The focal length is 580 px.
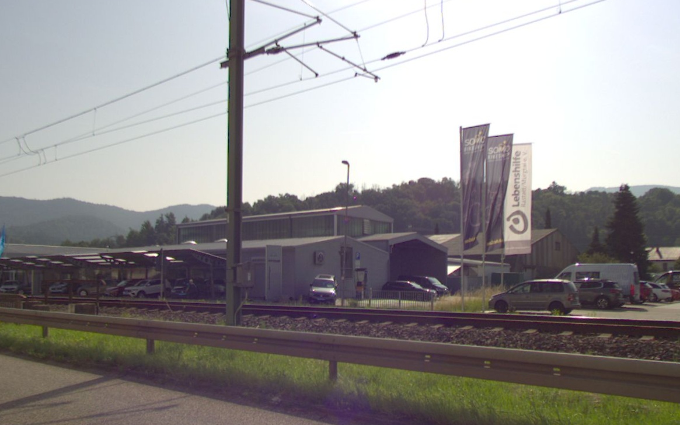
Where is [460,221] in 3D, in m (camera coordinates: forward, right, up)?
(29.03, 5.93, -0.45)

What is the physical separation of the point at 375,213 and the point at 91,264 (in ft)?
93.6

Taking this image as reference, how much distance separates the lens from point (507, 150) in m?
30.6

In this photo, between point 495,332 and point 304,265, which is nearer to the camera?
point 495,332

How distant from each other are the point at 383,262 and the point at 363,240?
11.7ft

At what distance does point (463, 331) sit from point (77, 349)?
6.94 metres

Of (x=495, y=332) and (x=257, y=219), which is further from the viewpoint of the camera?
(x=257, y=219)

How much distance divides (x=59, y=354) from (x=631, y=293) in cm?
3323

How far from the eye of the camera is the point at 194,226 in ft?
225

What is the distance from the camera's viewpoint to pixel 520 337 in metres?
9.69

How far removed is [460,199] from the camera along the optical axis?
29389 millimetres

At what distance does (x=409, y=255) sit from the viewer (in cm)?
6381

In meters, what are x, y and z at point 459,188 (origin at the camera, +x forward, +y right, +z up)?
(29.32, 5.93, 1.12)

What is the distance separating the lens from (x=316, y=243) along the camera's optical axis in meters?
43.9

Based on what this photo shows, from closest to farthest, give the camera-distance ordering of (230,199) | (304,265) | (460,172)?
(230,199) → (460,172) → (304,265)

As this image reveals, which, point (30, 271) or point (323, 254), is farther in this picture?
point (30, 271)

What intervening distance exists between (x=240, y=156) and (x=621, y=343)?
806cm

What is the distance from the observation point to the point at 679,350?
8.20 meters

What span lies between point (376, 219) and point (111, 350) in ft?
172

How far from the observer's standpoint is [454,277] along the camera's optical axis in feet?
219

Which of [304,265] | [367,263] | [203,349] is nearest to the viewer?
[203,349]

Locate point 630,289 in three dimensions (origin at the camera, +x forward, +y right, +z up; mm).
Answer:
(34664, 17173, -4419)

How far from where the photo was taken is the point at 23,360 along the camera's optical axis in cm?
1018
